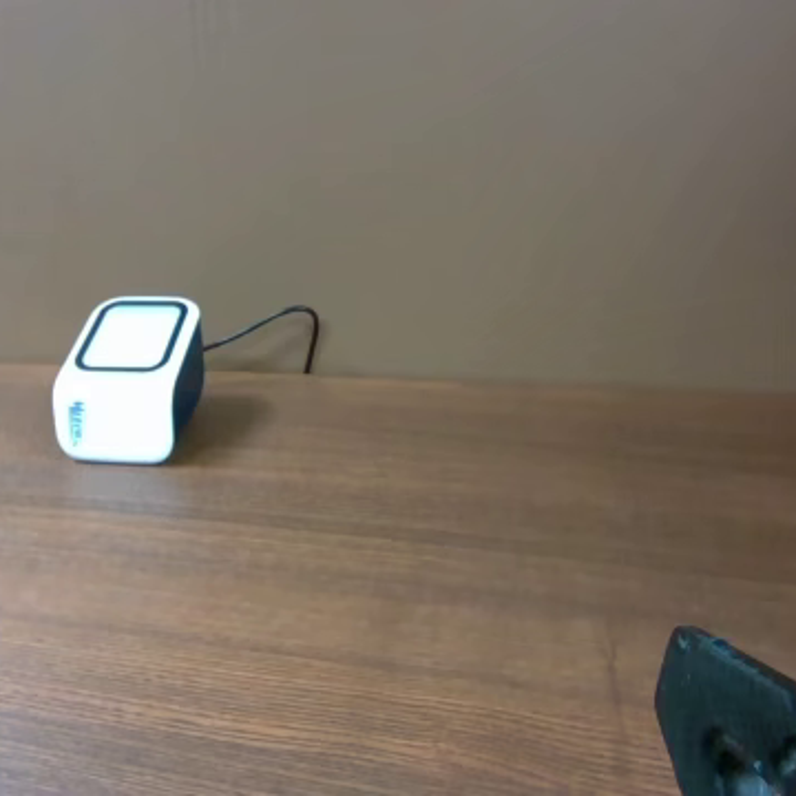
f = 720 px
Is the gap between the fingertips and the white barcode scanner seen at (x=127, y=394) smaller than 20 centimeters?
no

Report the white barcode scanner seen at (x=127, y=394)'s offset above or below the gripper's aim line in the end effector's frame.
down: 13.2 centimeters

